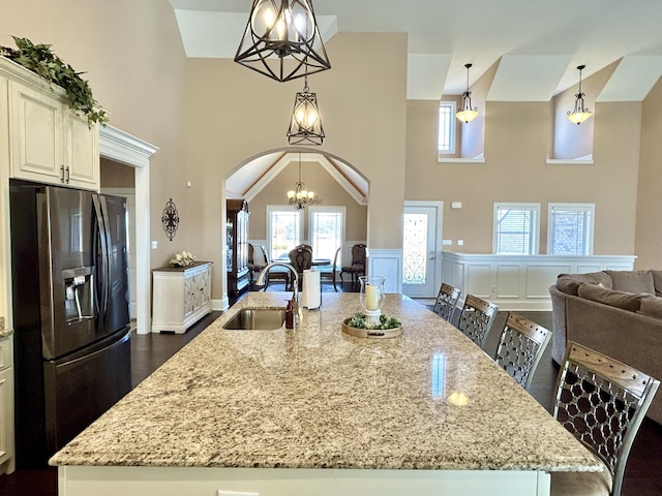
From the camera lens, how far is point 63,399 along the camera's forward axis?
2152mm

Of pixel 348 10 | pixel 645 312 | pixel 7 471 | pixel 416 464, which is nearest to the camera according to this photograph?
pixel 416 464

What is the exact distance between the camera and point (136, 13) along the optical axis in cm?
440

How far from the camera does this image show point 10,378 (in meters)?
2.03

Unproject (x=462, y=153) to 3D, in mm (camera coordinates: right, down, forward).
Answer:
(2867, -2058, 7926)

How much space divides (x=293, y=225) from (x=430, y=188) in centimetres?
434

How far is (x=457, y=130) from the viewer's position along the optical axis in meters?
7.92

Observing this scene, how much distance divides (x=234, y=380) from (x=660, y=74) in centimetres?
934

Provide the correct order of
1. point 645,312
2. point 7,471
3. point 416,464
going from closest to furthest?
point 416,464 → point 7,471 → point 645,312

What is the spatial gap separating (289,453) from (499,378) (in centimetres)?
85

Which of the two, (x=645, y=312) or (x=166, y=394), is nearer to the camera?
(x=166, y=394)

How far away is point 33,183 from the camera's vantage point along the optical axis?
214 centimetres

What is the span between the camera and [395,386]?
125cm

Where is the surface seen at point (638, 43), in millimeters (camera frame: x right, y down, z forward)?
(5130, -3406, 6078)

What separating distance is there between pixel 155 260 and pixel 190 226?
1139mm

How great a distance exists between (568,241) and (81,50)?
849cm

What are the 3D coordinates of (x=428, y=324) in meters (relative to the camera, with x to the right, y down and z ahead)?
(0.56, 0.44, 2.08)

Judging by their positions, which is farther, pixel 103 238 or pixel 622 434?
pixel 103 238

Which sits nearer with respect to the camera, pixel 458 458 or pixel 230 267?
pixel 458 458

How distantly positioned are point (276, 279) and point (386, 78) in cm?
561

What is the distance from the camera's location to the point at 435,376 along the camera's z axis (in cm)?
135

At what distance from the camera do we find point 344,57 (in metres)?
5.86

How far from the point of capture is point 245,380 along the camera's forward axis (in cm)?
128
